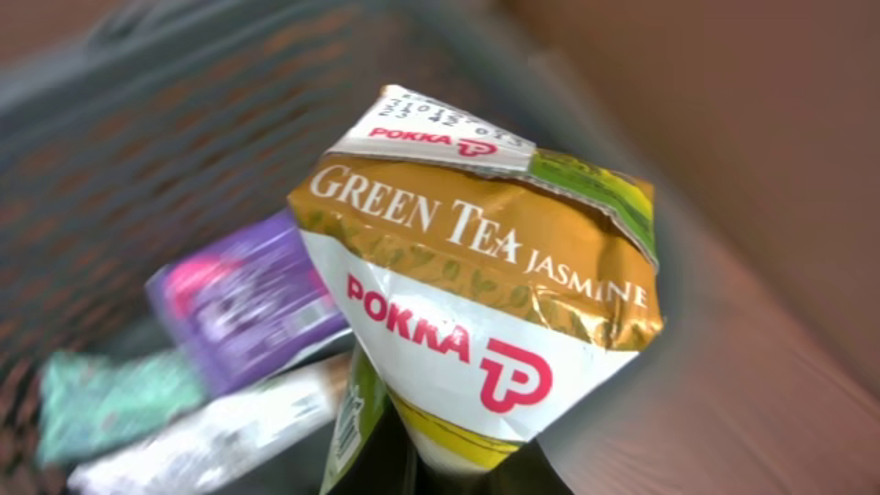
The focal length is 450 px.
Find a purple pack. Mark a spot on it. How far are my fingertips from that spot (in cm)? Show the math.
Where the fingertips would meet: at (437, 407), depth ≈ 9.5 cm
Purple pack: at (249, 314), depth ≈ 35.7 cm
Forward = object depth - fingertip depth = 35.7 - 9.5 = 26.2 cm
Right of the fingertips ≈ -15.3 cm
Down from the fingertips ≈ 1.8 cm
Distance = sqrt(forward^2 + right^2 + down^2) = sqrt(26.2^2 + (-15.3)^2 + 1.8^2) = 30.4 cm
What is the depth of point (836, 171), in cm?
42.6
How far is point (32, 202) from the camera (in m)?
0.428
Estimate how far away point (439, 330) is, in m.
0.064
